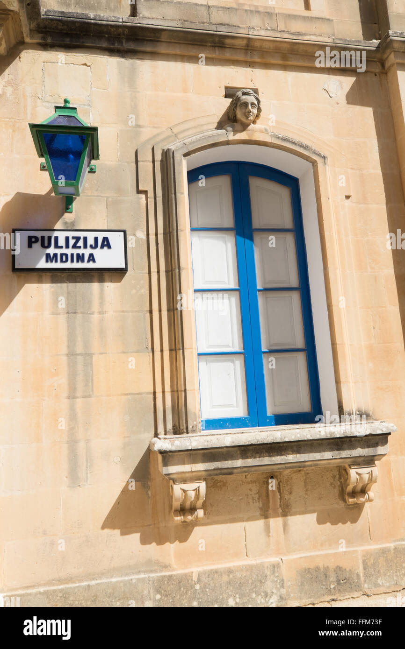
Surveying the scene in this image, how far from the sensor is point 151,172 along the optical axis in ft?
15.9

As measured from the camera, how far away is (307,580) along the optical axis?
14.7 feet

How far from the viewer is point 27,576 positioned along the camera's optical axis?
406 centimetres

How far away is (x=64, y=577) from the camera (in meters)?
4.11

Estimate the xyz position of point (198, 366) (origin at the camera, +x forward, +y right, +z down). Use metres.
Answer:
(4.92, -0.04, 0.42)

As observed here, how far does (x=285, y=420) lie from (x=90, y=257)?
244 cm

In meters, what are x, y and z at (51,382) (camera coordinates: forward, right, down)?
(4.37, -1.32, 0.51)

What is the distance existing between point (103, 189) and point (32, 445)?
242 cm

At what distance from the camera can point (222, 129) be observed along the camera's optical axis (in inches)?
200

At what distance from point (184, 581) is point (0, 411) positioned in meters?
2.13

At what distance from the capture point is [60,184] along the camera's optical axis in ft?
14.0

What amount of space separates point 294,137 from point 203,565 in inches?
168

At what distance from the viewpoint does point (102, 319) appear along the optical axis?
14.9 ft

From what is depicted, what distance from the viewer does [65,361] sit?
4418mm

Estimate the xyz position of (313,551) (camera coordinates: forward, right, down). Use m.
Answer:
(4.59, 1.02, 2.09)

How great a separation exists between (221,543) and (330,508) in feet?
3.56

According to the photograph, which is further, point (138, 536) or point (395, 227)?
point (395, 227)

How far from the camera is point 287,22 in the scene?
5.47 meters

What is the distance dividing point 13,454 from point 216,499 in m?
1.81

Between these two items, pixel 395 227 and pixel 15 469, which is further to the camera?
pixel 395 227
